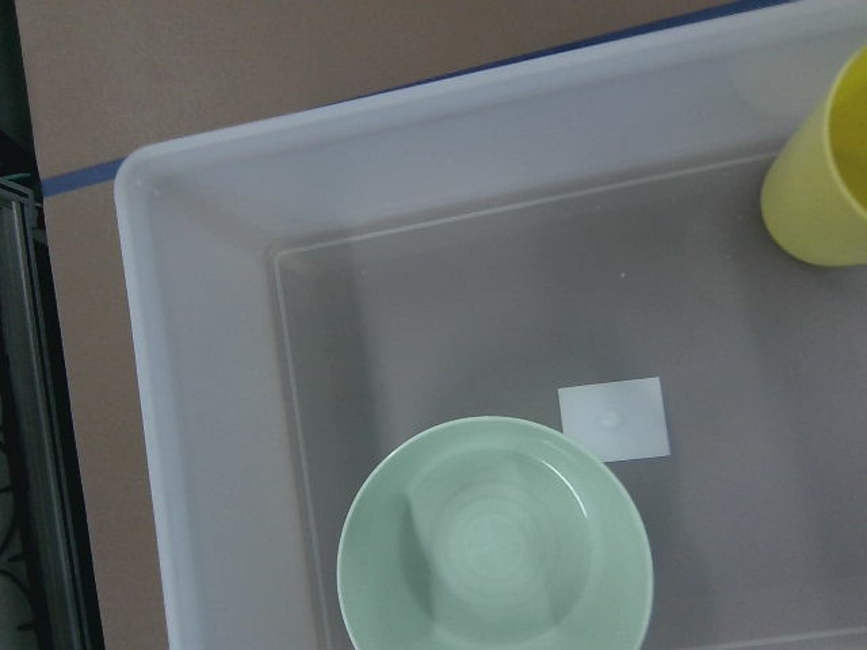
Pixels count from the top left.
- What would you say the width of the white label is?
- 4.4 centimetres
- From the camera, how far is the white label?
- 28.0 centimetres
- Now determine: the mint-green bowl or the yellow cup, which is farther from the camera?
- The mint-green bowl
